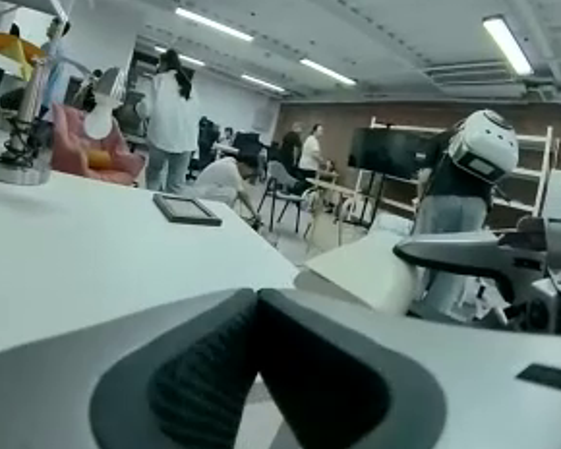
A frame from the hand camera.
Is the point at (x=167, y=105) nearer the camera than the point at (x=322, y=271), or is it the reverse? Answer in a sentence.

That's the point at (x=322, y=271).

which of the point at (x=515, y=14) and the point at (x=293, y=72) does the camera see from farther away
Tell me briefly.

Farther: the point at (x=293, y=72)

What is the true 3D distance from the point at (x=293, y=72) to the point at (x=443, y=109) (m)? Round it. Tell me briefly.

2.6 metres

Which is more close to camera, the point at (x=443, y=109) or the point at (x=240, y=0)? Tell me briefly.

Closer: the point at (x=240, y=0)

depth of the point at (x=501, y=70)
(Unit: m) Round it. Tell me briefly.

Roughly 3.1 metres.

Distance between the point at (x=501, y=70) and the point at (x=515, y=14) please
(Unit: m) Round it. Answer in a sentence.

That's roughly 1.5 metres.

need distance the point at (x=322, y=271) to the point at (x=167, y=105)
(Unit: m) Round it. Answer in a sentence.

I'd say 2.1 metres.

